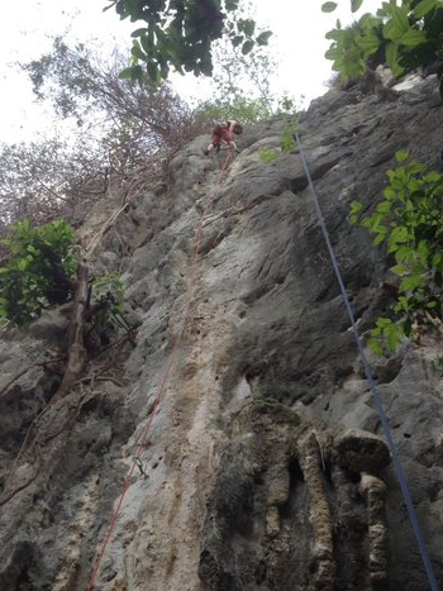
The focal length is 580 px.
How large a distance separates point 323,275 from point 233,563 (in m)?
2.49

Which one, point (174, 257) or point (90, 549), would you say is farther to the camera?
point (174, 257)

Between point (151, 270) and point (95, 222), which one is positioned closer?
point (151, 270)

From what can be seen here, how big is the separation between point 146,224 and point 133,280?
78.3 inches

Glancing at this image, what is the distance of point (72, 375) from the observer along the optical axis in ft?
18.3

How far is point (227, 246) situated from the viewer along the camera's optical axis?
6.08 metres

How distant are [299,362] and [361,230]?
4.33 ft

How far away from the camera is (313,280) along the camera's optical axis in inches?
186

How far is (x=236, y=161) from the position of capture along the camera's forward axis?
873 centimetres

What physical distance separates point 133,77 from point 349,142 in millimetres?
3593

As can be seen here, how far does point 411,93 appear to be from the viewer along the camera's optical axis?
6.45 meters

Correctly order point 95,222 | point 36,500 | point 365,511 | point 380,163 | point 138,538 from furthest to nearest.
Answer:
point 95,222 → point 380,163 → point 36,500 → point 138,538 → point 365,511

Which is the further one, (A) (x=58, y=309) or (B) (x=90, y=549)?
(A) (x=58, y=309)

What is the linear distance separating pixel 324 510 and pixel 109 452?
216cm

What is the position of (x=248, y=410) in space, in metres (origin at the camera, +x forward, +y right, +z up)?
(3.78, 0.18, -0.75)

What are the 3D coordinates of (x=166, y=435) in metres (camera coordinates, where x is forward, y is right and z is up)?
(4.12, -0.39, -0.99)

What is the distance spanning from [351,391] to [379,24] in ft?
6.93

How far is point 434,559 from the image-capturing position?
2.64m

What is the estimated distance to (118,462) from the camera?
14.3ft

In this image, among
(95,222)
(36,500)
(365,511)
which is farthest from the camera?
(95,222)

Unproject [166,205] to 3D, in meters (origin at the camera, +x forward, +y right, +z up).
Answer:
(8.92, -0.84, 1.37)

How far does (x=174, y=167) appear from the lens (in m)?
9.49

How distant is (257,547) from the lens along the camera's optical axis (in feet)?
9.64
